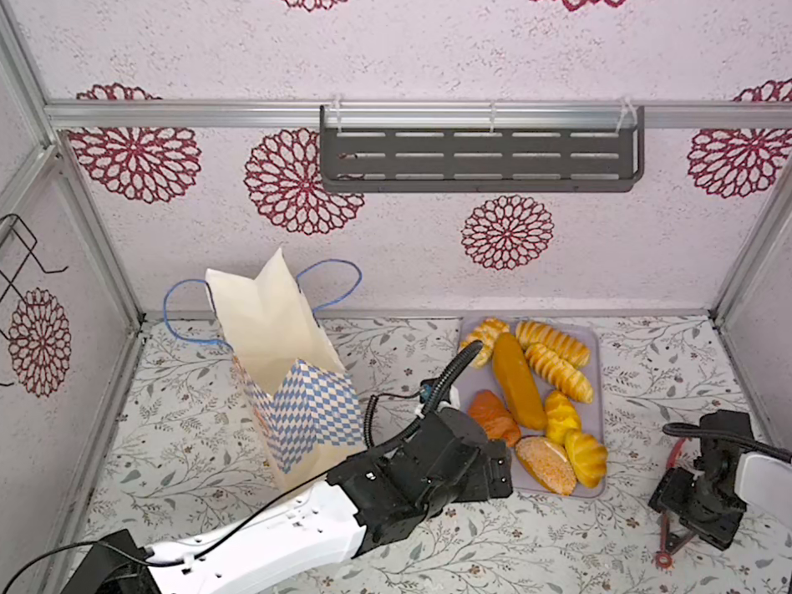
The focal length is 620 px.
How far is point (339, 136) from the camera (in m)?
0.950
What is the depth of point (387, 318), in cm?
123.5
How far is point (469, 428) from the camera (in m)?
0.622
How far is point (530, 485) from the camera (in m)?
0.989
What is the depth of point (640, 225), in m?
1.141
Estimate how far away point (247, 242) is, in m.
1.149
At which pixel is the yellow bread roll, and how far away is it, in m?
(588, 459), 0.966 m
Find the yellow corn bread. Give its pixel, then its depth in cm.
(561, 419), 103.5 cm
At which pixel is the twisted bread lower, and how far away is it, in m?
(570, 379), 1.064 m
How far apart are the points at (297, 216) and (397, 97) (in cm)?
28.2
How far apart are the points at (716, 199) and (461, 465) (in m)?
0.792
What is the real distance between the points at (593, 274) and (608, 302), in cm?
8.4
